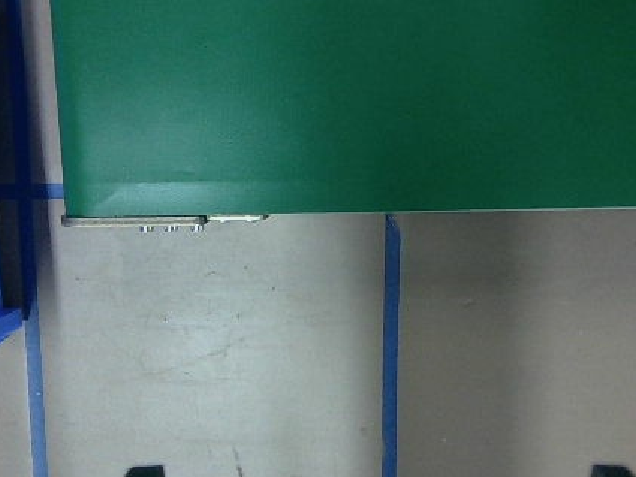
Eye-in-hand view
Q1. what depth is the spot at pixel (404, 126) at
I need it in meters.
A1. 0.374

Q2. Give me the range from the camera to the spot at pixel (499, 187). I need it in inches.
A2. 14.8

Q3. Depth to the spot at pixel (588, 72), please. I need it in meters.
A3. 0.368

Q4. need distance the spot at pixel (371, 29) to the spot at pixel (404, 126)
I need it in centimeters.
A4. 5.4

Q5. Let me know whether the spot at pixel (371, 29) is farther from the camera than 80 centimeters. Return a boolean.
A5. false

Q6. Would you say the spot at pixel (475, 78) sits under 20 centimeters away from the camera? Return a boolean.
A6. false

